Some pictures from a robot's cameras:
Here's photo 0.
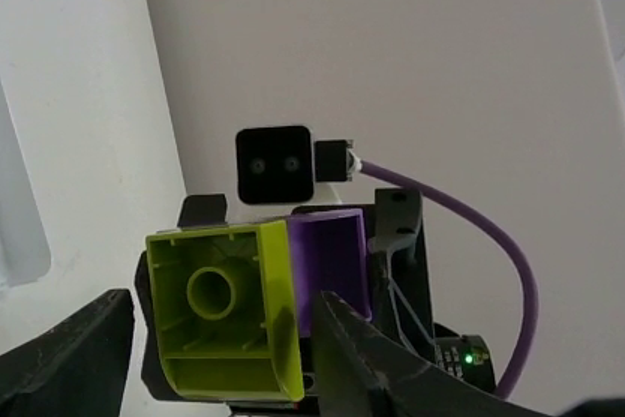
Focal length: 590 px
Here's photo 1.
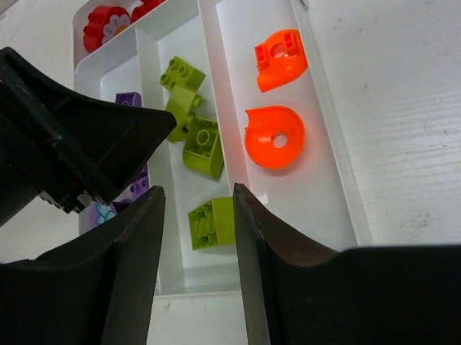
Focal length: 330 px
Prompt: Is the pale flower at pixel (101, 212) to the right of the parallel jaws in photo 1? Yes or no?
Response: no

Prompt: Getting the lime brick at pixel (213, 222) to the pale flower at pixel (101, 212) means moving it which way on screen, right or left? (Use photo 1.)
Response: left

